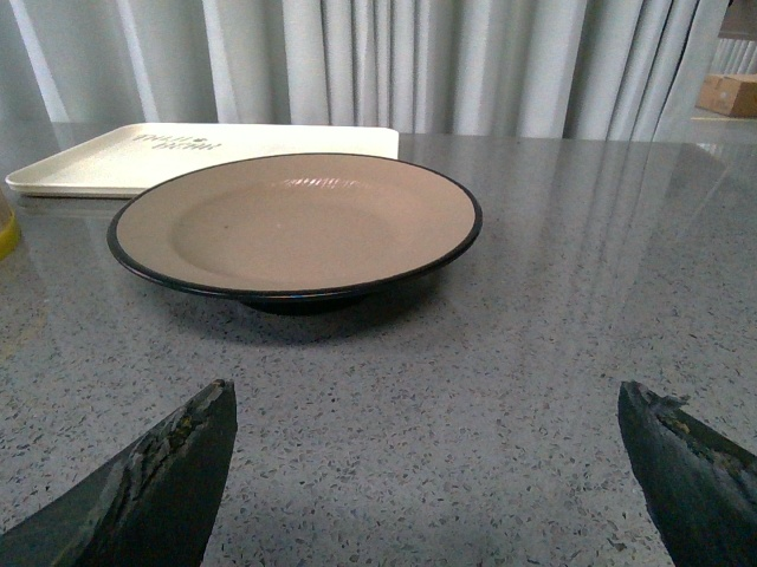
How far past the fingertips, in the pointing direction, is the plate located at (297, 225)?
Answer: 0.250 meters more.
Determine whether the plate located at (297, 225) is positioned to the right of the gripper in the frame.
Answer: no
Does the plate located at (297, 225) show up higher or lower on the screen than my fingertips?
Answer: The plate located at (297, 225) is higher in the picture.
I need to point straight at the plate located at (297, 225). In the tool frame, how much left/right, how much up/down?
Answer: Shift 0.069 meters to the left and 0.064 meters down.
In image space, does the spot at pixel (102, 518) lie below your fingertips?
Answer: Yes.
